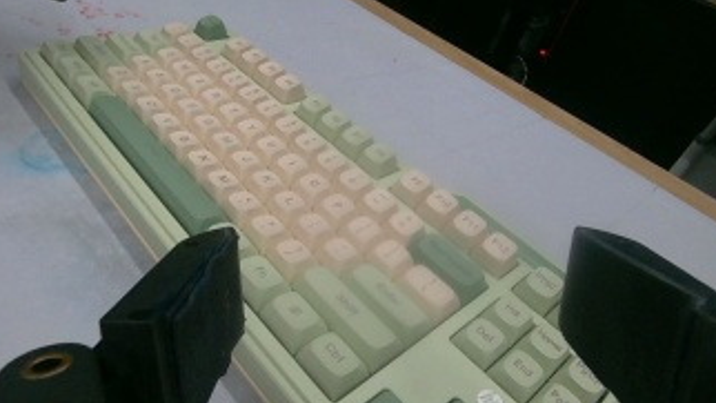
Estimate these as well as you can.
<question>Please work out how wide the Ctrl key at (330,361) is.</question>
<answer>1.8 centimeters</answer>
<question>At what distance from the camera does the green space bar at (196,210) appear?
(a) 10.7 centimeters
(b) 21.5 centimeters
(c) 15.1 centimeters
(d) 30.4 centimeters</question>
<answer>b</answer>
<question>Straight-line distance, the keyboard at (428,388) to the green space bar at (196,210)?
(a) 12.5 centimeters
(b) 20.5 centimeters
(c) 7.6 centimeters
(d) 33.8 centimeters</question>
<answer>a</answer>
